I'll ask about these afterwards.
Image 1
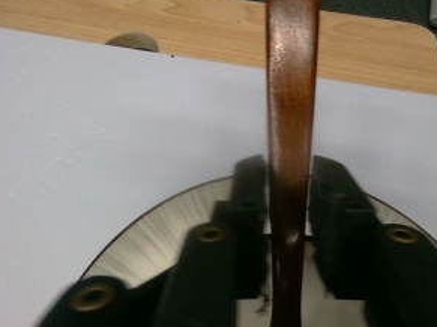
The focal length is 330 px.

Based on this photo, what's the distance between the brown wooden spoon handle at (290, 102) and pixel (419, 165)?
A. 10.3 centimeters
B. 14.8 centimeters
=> B
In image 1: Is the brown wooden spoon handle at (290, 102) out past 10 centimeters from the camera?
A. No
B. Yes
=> A
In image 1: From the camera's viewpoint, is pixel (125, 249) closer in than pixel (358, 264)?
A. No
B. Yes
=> A
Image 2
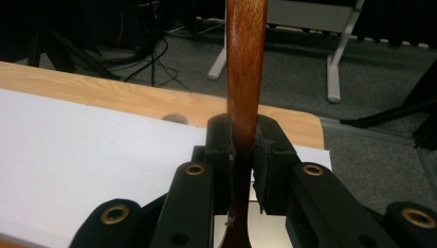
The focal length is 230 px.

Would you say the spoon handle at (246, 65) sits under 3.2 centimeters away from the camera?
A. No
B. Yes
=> A
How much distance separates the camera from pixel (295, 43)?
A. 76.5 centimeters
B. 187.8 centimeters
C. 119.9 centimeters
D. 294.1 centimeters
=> B
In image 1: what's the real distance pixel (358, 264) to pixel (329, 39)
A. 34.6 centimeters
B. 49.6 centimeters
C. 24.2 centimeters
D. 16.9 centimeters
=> C
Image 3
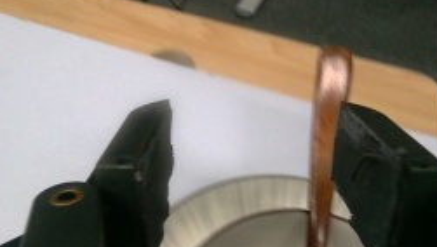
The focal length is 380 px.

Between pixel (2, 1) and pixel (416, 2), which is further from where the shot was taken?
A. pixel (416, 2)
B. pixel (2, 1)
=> A
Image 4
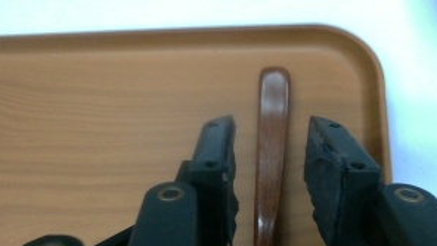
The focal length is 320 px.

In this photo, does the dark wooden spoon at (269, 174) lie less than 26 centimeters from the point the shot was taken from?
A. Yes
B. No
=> A
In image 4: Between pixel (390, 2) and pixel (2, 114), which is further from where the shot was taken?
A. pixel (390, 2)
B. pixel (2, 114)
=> B
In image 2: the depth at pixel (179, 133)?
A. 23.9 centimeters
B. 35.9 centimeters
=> B
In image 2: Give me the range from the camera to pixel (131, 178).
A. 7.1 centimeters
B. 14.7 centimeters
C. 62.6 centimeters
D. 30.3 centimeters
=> D
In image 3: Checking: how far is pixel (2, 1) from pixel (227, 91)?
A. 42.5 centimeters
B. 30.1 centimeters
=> B
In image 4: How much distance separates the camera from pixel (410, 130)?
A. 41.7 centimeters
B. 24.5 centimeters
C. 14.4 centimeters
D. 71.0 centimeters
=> C
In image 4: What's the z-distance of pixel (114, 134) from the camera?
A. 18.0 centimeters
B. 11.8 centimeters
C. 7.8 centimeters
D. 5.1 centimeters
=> A
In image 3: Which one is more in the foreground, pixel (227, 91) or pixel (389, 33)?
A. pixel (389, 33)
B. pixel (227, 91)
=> B
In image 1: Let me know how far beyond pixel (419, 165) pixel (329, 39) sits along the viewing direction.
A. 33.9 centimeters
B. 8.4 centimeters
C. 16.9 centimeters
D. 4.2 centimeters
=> B
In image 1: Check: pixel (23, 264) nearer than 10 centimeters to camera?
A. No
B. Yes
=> A
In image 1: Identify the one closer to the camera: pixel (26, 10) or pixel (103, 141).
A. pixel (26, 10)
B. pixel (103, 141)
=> B
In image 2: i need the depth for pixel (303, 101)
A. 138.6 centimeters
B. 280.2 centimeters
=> A
